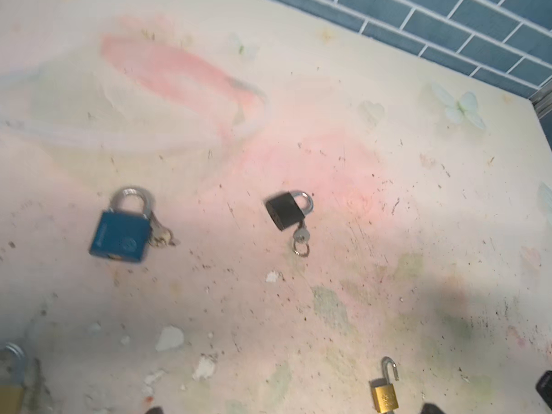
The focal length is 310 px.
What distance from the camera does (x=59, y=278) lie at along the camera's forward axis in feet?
0.779

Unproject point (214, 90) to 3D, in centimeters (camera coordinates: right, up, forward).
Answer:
(-7.1, 12.3, 37.3)

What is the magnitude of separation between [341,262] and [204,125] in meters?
0.202

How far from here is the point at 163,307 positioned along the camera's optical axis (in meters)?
0.247

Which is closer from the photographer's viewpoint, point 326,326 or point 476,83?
point 326,326

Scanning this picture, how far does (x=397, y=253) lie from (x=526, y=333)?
192 mm

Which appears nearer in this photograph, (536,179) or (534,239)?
(534,239)

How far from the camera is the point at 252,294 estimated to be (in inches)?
10.76

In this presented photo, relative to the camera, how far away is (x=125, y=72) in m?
0.346

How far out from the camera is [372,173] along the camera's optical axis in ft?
1.280

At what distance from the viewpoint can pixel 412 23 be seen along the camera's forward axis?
0.542 m

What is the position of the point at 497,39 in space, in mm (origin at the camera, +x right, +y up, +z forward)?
(394, 274, 560)

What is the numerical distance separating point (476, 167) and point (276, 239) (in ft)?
1.177

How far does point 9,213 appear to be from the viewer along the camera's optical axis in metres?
0.250

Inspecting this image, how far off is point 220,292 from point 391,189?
0.815 feet

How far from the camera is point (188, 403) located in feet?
0.724

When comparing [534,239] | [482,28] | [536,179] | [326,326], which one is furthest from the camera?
[482,28]

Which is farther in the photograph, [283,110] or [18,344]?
[283,110]

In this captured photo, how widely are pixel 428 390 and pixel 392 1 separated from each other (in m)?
0.528

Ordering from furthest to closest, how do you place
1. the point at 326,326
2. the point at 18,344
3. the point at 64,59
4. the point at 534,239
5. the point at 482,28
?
the point at 482,28, the point at 534,239, the point at 64,59, the point at 326,326, the point at 18,344

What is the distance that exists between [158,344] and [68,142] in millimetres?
189

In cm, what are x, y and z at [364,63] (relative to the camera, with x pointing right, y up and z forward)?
(13.8, 20.2, 49.1)

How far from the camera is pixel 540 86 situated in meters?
0.632
